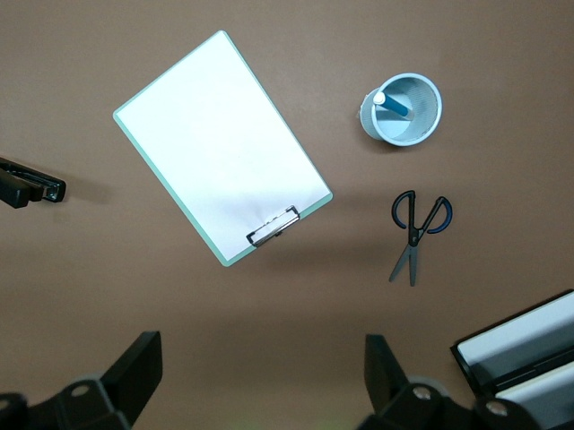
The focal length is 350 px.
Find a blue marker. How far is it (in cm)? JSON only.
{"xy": [381, 98], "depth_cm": 42.6}
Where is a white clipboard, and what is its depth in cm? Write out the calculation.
Location: (204, 124)
Edge pixels: (167, 71), (276, 235)
Span in pixels = √((276 - 167)² + (235 - 71)²) = 197 px
Physical span ≈ 30.9 cm
Depth = focal length × physical span / span in pixels = 350 × 30.9 / 197 = 54.9 cm
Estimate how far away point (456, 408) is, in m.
0.105
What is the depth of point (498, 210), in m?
0.563
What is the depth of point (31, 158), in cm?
56.7
